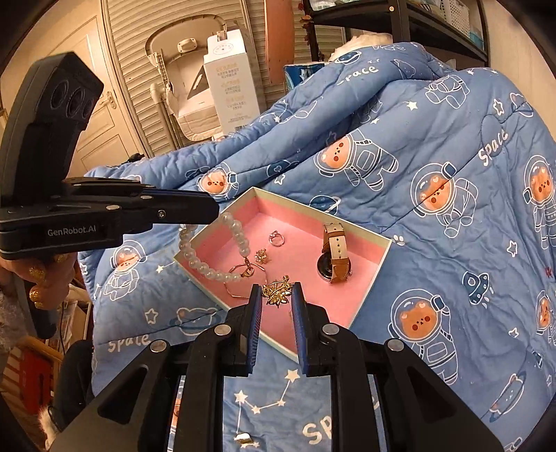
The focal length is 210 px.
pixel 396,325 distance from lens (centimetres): 18.4
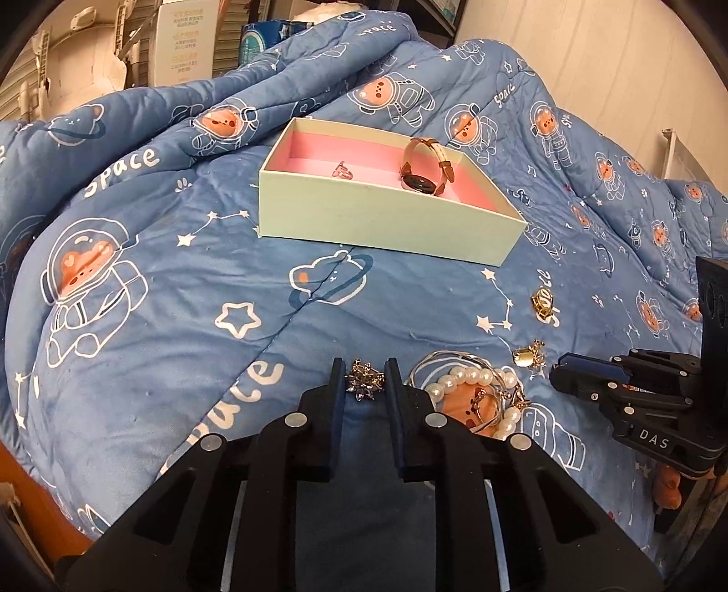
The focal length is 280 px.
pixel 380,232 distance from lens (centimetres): 18.8
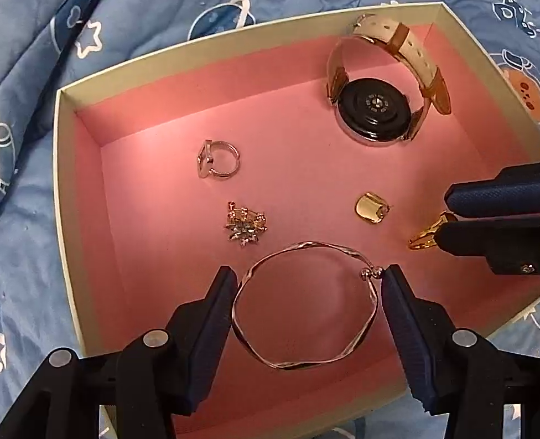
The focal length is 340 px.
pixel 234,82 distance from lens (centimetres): 15.8
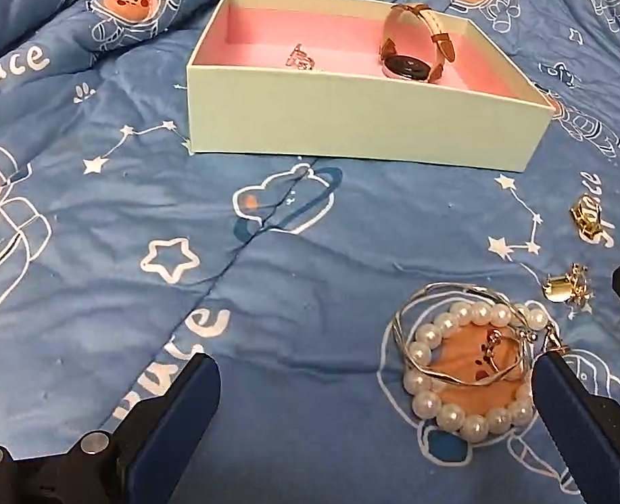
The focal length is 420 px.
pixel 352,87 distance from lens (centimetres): 18.5
